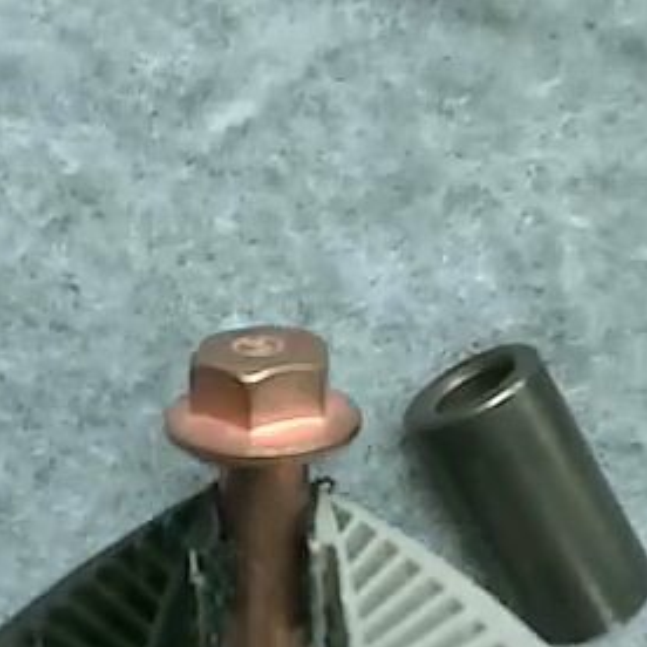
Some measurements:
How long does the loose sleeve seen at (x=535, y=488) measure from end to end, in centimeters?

approximately 3.7 centimeters

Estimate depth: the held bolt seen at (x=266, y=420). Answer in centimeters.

approximately 11.2 centimeters

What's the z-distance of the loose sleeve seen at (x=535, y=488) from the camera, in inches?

approximately 4.9 inches

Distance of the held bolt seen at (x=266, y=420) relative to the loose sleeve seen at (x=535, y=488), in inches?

approximately 1.4 inches

